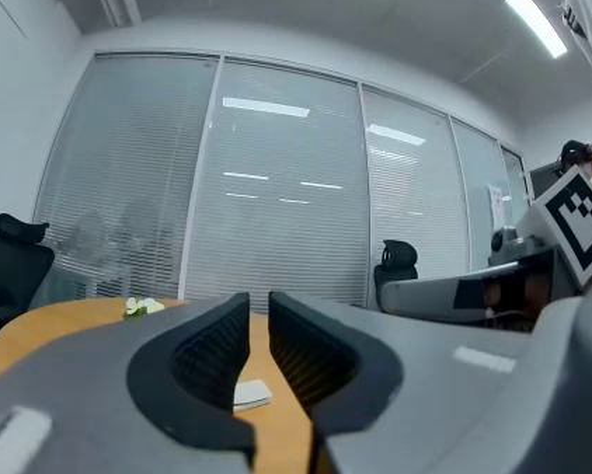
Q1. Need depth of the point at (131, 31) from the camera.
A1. 0.859 m

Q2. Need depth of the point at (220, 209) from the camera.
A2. 1.118 m

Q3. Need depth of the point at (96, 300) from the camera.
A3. 0.666 m

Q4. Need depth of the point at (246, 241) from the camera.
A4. 1.159 m

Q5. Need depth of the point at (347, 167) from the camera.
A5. 1.380 m

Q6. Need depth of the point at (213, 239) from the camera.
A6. 1.104 m

